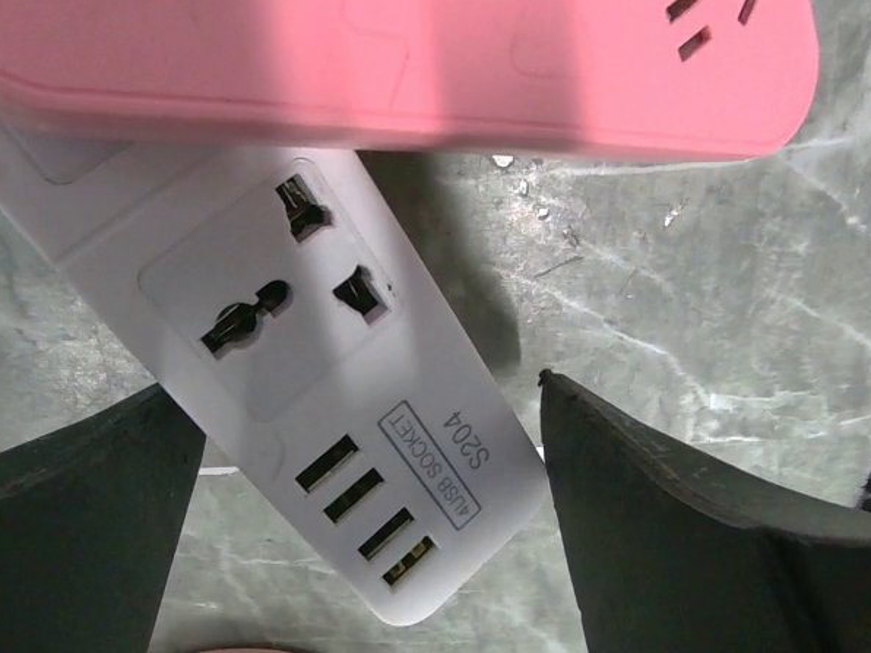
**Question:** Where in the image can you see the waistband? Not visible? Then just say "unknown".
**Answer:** unknown

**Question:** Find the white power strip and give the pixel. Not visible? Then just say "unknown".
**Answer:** (320, 390)

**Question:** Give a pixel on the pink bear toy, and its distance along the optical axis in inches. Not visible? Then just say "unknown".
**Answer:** unknown

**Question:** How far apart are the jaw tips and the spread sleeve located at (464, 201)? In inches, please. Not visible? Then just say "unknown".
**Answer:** unknown

